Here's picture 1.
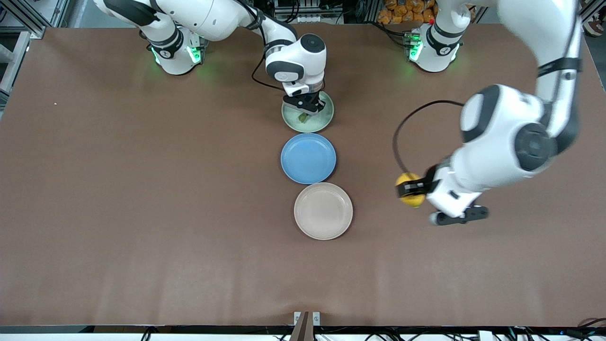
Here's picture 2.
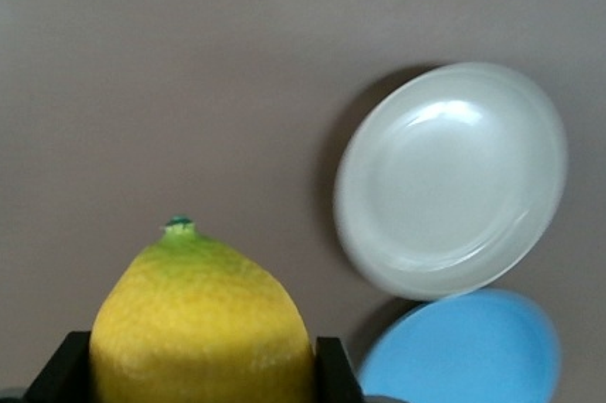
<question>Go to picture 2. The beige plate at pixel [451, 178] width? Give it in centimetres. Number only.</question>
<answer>20.9</answer>
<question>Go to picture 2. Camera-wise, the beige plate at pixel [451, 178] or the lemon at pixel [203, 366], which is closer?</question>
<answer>lemon</answer>
